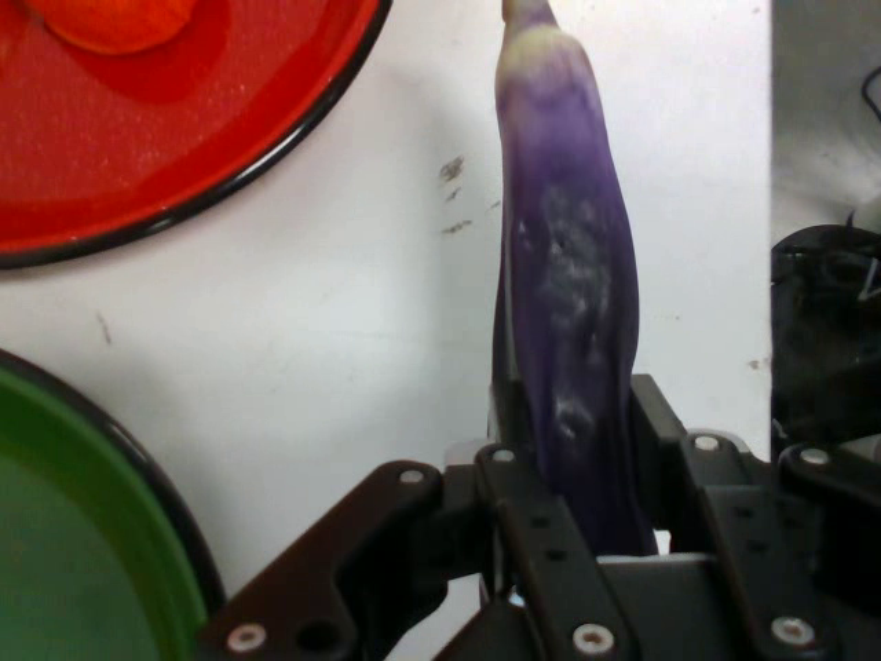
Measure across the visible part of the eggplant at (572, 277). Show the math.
Physical span ≈ 2.9 cm
Opposite edges: (500, 282), (636, 273)
Span in the image = √((636 − 500)² + (282 − 273)²) = 136 px
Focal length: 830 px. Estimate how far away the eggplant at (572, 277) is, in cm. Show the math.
Depth = focal length × physical span ÷ span in the image = 830 × 2.9 ÷ 136 = 17.7 cm
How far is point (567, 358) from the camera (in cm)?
17.0
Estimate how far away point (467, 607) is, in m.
0.25
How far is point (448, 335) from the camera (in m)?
0.26
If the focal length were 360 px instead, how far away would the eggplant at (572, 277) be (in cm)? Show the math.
Depth = focal length × physical span ÷ span in the image = 360 × 2.9 ÷ 136 = 7.7 cm
